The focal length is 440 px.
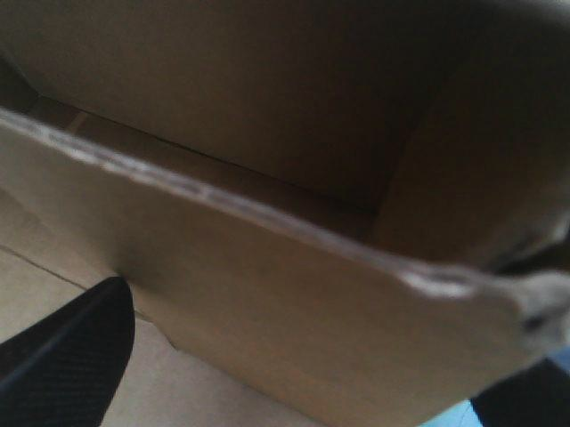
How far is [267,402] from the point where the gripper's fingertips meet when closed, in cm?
10.2

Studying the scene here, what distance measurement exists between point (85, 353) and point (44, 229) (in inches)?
7.41

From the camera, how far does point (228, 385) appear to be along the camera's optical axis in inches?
8.10

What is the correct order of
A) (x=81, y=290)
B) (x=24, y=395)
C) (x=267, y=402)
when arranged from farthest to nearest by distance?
(x=81, y=290)
(x=267, y=402)
(x=24, y=395)

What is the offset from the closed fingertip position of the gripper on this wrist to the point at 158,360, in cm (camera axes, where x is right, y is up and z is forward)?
(-6.2, -4.9, 9.1)

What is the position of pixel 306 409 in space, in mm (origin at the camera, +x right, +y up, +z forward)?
(9, -87, 178)

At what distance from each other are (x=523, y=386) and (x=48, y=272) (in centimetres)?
23.5

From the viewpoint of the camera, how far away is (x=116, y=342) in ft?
0.36

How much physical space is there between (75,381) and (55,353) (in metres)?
0.01

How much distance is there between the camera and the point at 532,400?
8.5cm

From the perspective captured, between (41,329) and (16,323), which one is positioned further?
(16,323)

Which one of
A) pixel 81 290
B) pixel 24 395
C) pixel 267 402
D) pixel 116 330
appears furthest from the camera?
pixel 81 290

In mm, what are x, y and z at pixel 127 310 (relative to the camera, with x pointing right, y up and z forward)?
(-42, -32, 118)

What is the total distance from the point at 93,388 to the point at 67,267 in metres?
0.16

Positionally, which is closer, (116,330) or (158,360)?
(116,330)

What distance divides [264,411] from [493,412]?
125 millimetres

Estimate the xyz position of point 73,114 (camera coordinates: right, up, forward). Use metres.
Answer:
(-0.134, 0.050, 0.282)

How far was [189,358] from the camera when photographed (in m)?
0.21

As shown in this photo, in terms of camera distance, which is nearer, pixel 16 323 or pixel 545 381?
pixel 545 381

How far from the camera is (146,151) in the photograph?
0.882ft

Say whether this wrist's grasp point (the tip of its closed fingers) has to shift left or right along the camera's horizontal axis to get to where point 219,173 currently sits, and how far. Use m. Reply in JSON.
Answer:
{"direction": "left", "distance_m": 0.039}

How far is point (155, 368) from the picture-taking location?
0.696 feet

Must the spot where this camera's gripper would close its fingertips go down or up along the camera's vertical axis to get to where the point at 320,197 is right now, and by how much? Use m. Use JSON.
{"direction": "up", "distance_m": 0.030}

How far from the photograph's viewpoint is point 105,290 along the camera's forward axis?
0.11m

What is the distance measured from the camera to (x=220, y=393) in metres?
0.20

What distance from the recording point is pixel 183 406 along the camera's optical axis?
0.666ft

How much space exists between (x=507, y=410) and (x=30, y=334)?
99mm
